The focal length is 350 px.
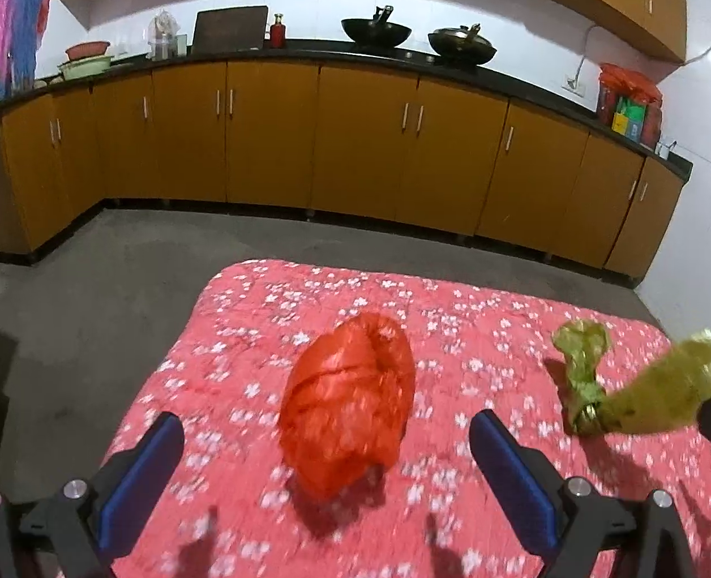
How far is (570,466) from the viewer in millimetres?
172

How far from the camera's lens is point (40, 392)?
0.634 m

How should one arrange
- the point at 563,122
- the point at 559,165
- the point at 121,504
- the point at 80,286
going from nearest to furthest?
the point at 121,504 < the point at 80,286 < the point at 563,122 < the point at 559,165

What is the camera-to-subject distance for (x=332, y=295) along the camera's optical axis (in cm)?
28.5

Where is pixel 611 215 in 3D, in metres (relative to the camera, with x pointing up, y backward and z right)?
(0.394, -1.361, 1.280)

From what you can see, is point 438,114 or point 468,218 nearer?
point 438,114

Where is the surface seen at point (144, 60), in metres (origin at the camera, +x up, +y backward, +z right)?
(1.408, -1.446, -1.202)

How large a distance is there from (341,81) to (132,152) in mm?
1023

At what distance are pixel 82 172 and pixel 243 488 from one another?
1.799 metres

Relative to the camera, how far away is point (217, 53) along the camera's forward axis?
1.094 metres

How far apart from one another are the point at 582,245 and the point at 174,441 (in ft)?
6.113

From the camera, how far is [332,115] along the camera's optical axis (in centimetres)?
125.8

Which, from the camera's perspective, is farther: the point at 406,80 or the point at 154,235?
the point at 154,235

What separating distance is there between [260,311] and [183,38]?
1969mm

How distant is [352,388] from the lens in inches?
5.68

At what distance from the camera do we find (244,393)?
0.636 feet

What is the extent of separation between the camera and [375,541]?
13.1 cm
